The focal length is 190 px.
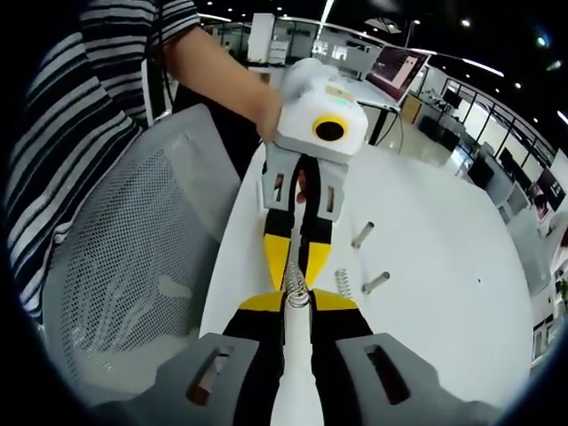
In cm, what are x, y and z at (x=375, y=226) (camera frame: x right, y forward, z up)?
(16.1, 33.5, -3.2)

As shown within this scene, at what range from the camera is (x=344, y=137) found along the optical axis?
138 millimetres

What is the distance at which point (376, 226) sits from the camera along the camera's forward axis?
33.5 cm

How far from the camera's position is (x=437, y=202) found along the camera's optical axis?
43.5 centimetres

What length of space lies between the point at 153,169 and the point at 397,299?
39.3 centimetres

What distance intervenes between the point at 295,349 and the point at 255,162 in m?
0.369

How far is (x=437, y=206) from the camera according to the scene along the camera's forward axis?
424mm

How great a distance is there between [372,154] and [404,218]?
0.257 m

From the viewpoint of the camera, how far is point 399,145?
104.09 inches

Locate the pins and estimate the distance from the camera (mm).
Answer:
[374,282], 219 mm

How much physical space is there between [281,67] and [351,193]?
208.4cm

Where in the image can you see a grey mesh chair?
(134,265)

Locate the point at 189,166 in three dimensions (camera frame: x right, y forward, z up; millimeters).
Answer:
(-148, 240, 64)

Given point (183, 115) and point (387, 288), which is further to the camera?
point (387, 288)

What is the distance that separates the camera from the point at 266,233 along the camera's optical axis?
155mm

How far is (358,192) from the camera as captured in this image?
15.58 inches

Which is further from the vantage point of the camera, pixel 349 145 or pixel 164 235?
pixel 164 235

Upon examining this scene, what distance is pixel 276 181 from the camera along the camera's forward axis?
0.166 metres

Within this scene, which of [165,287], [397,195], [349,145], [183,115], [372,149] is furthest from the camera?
[372,149]
